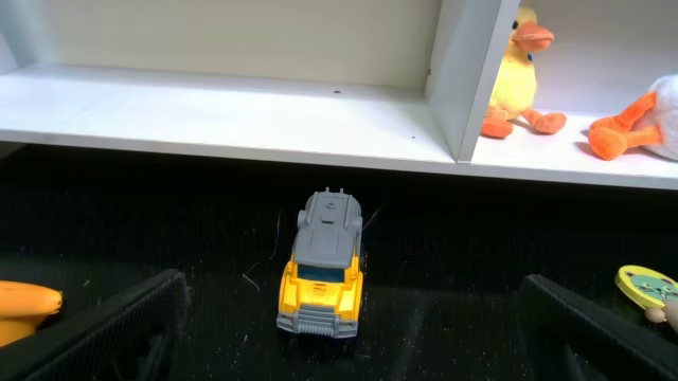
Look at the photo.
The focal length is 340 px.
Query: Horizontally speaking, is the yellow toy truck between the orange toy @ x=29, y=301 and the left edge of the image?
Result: no
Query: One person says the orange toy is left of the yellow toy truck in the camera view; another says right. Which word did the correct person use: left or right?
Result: left
